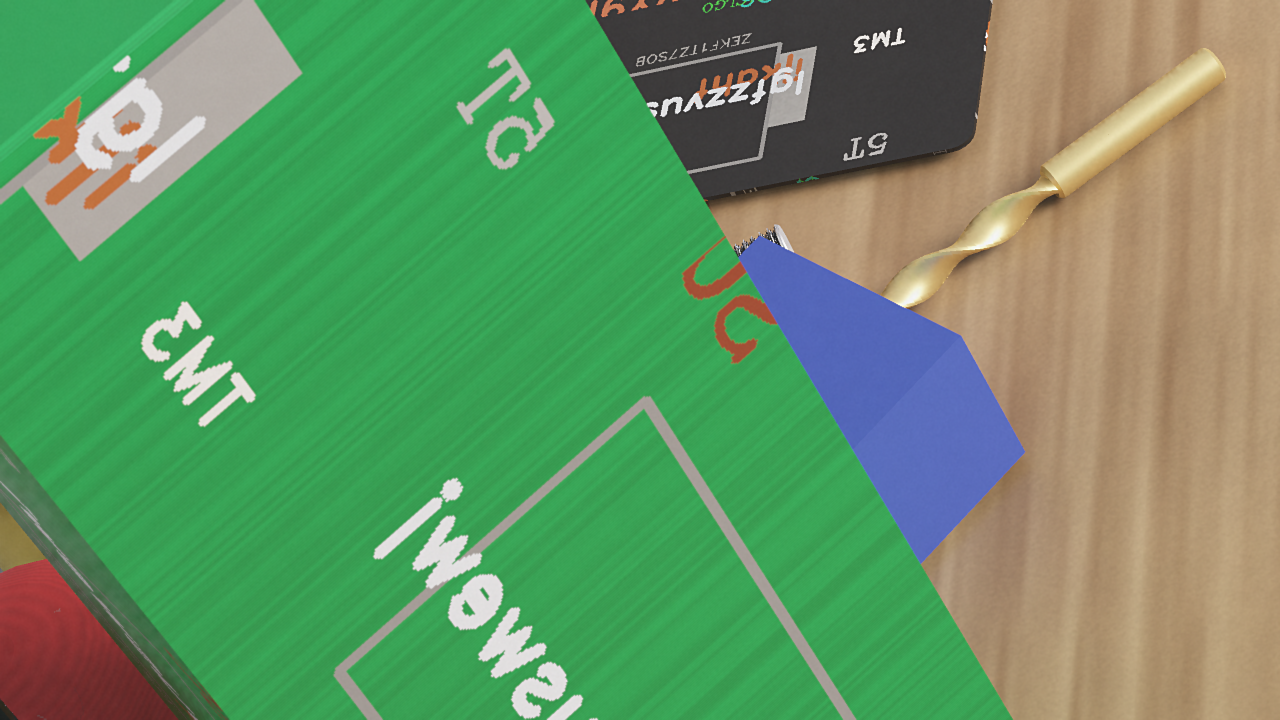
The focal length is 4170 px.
the surface at column 540, row 678 depth from viewpoint ... 0.42 m
distance to the surface at column 1177, row 481 minus distance to the surface at column 527, row 138 ... 0.17 m
the surface at column 1, row 54 vs the surface at column 1016, row 487 nearer ... the surface at column 1, row 54
the surface at column 1088, row 138 range from camera ... 0.60 m
camera-to-surface at column 606, row 407 distance ... 0.41 m
3D dist the surface at column 527, row 138 to the surface at column 1016, row 487 ... 0.19 m
